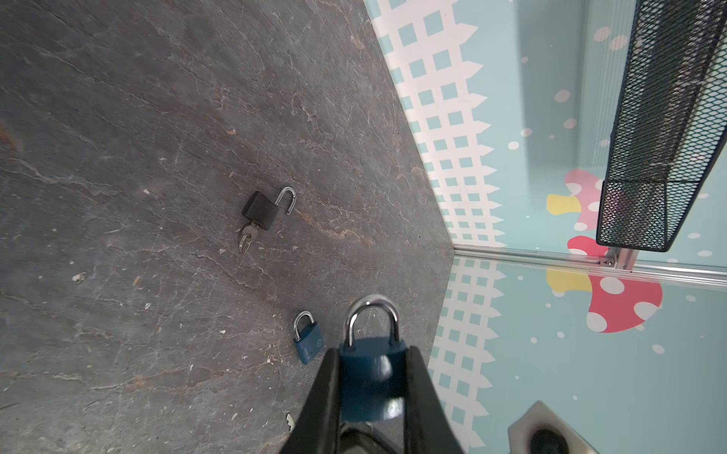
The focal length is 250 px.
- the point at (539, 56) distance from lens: 17 inches.
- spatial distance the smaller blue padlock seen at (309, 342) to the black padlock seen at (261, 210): 7 inches.
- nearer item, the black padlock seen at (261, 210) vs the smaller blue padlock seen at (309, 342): The black padlock.
